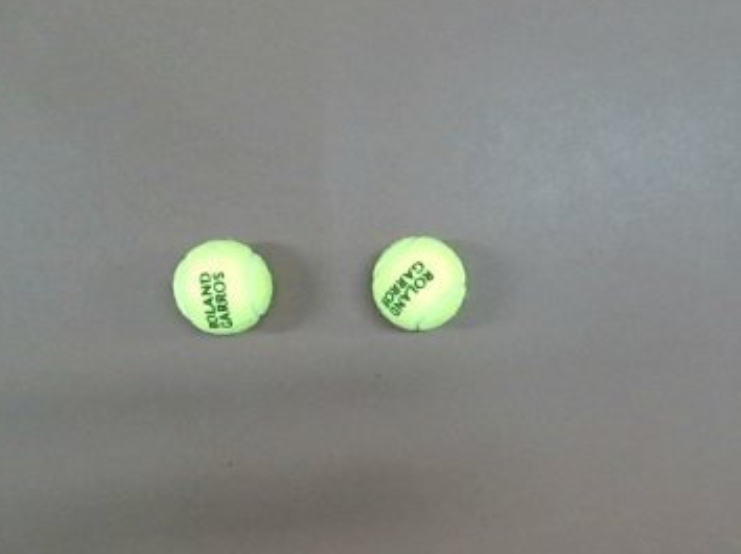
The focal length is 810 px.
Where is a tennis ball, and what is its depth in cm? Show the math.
Pixel: (417, 272)
Opposite edges: (373, 283), (465, 283)
Size in the image = 465 - 373 = 92 px
Actual size: about 6.5 cm
Distance = focal length * actual size / size in the image = 810 * 6.5 / 92 = 57.2 cm
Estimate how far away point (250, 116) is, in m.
0.607
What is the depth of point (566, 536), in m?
0.660
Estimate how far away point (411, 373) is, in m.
0.638
